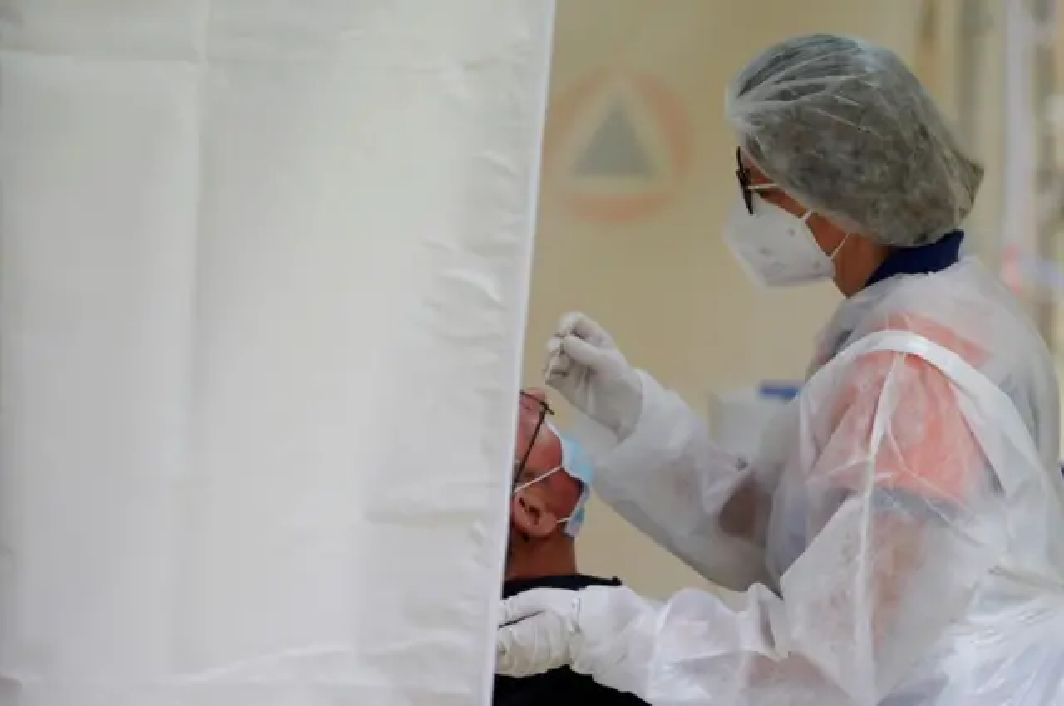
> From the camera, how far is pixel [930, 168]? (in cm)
166.1 centimetres.
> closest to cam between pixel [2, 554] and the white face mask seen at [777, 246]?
Pixel [2, 554].
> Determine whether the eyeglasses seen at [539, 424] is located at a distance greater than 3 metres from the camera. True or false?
False.
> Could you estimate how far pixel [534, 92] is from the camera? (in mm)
1319 millimetres.
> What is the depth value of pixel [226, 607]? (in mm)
1303 millimetres.
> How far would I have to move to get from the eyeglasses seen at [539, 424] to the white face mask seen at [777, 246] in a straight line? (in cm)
29.2 centimetres.
